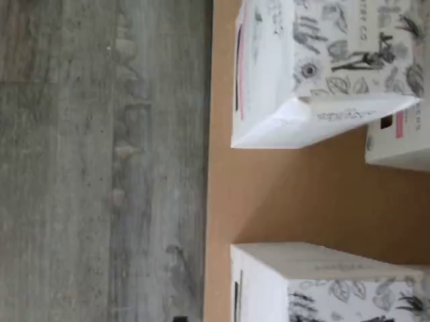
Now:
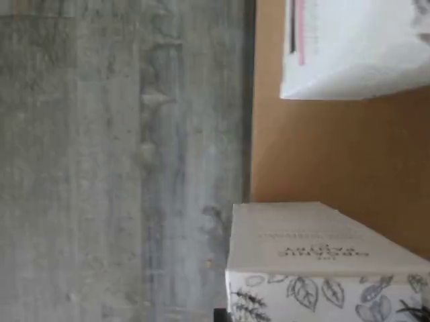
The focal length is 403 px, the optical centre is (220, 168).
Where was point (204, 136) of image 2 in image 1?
[169, 183]
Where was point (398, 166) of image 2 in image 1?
[331, 205]
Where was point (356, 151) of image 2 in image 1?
[295, 192]
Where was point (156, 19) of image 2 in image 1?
[129, 85]
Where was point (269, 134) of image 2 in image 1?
[221, 178]
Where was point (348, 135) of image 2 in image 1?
[288, 179]
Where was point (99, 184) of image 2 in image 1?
[71, 227]
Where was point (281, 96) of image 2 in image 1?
[231, 146]
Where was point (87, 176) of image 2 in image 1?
[61, 219]
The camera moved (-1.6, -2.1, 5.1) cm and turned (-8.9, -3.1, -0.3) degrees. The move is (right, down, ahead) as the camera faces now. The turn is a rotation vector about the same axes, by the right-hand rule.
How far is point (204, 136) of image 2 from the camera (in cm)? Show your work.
In image 1: (169, 183)
Lens distortion: small
Without the rotation = (169, 183) rotated by (8.9, 3.1, 0.3) degrees = (191, 120)
Parallax in y = 120 − 136 = -16 px
Pixels from centre = 120 − 168 = -48 px
Depth = (focal length × move down − pixels from centre × move ahead) ÷ parallax = (403 × (-2.1) − (-48) × 5.1) ÷ (-16) = (-846.3 − (-244.8)) ÷ (-16) = -601.5 ÷ (-16) = 37.6 cm
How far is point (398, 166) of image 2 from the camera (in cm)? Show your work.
In image 1: (331, 205)
Lens distortion: small
Without the rotation = (331, 205) rotated by (8.9, 3.1, 0.3) degrees = (355, 143)
Parallax in x = 355 − 398 = -43 px
Pixels from centre = 355 − 220 = 135 px
Depth = (focal length × move right − pixels from centre × move ahead) ÷ parallax = (403 × (-1.6) − 135 × 5.1) ÷ (-43) = (-644.8 − 688.5) ÷ (-43) = -1333.3 ÷ (-43) = 31.0 cm
